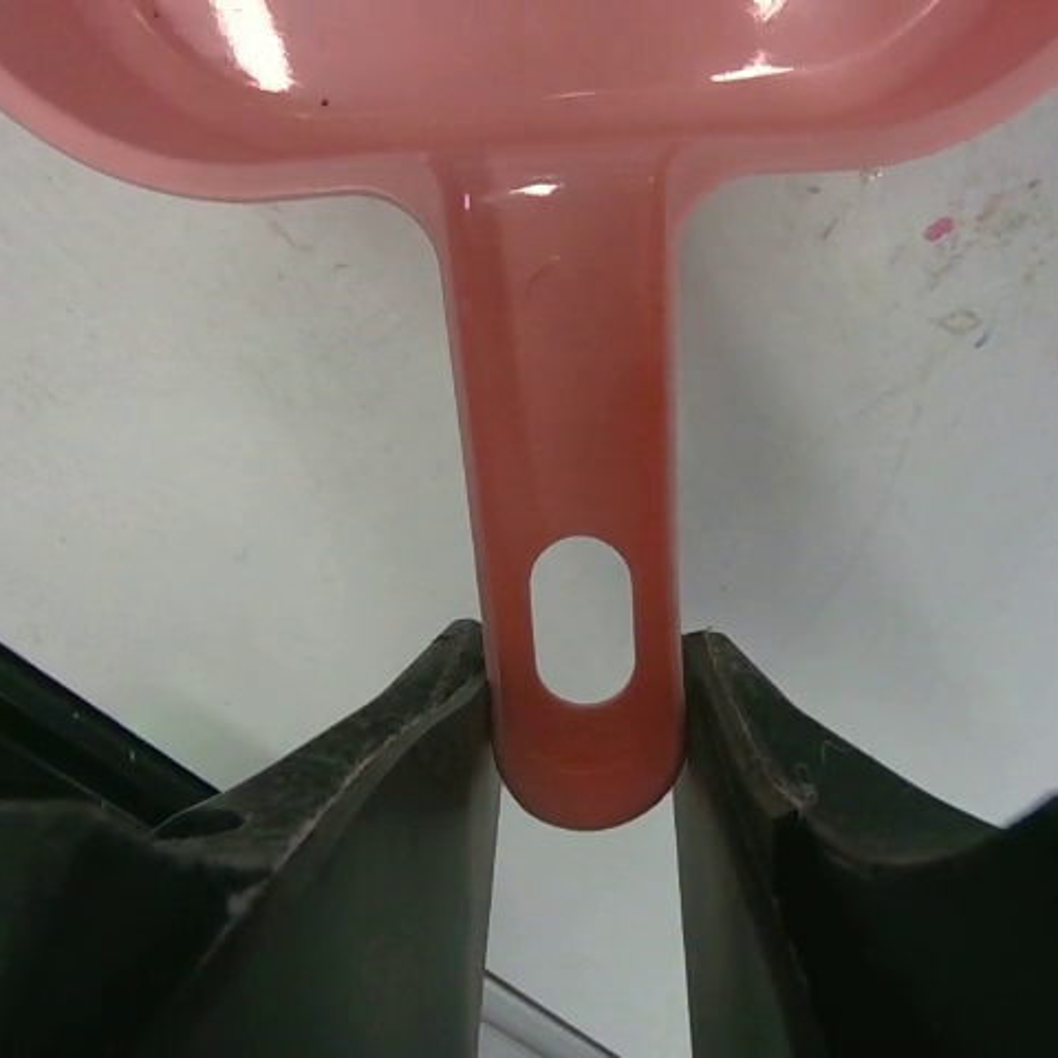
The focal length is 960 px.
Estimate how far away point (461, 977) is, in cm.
11.7
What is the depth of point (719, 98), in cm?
12.4
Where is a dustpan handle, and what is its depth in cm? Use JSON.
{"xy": [552, 236], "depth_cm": 10.8}
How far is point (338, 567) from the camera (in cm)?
21.0
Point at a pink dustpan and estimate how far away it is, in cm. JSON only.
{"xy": [545, 120], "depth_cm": 12.5}
